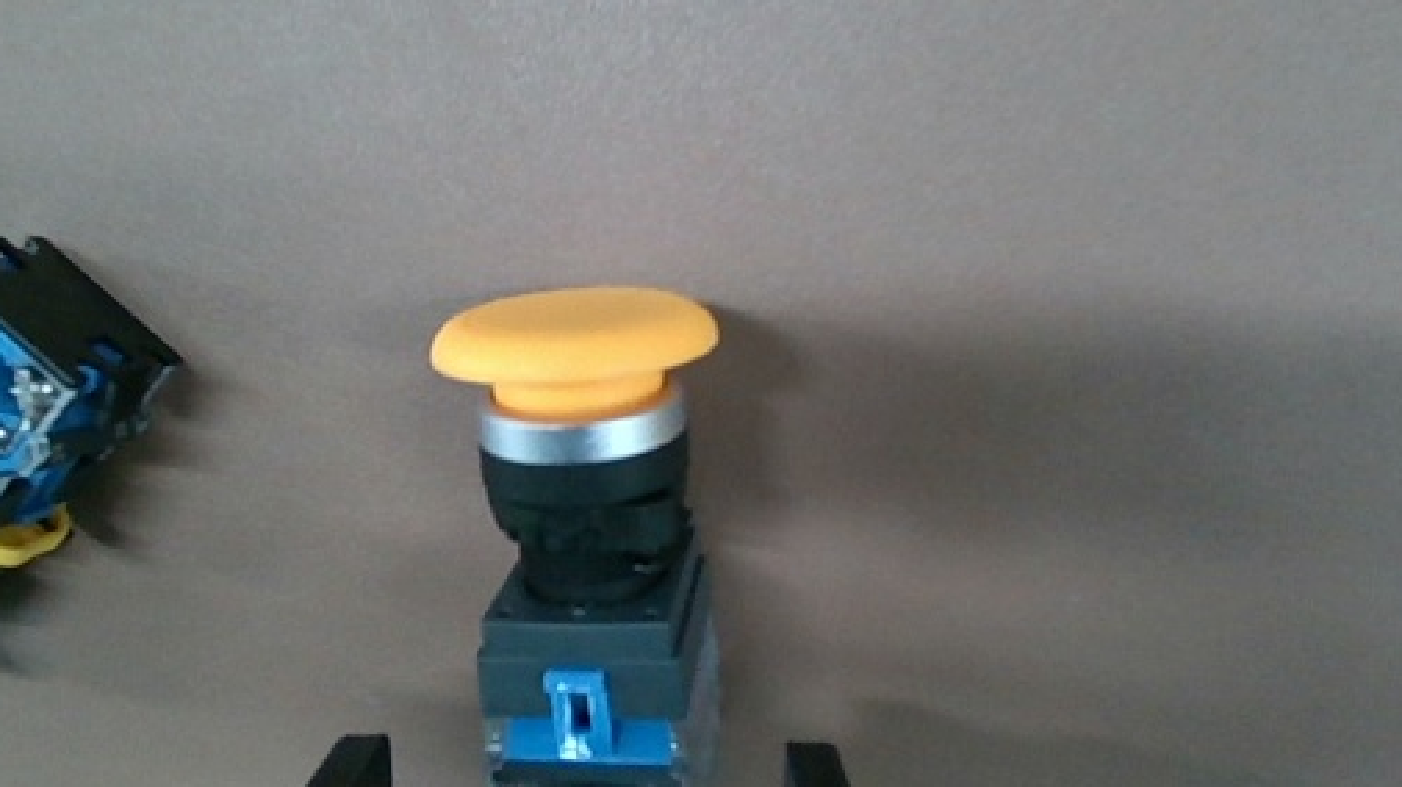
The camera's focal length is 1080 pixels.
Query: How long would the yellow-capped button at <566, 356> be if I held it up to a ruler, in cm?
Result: approximately 4 centimetres
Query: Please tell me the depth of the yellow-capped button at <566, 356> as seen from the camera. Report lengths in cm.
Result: approximately 14 centimetres
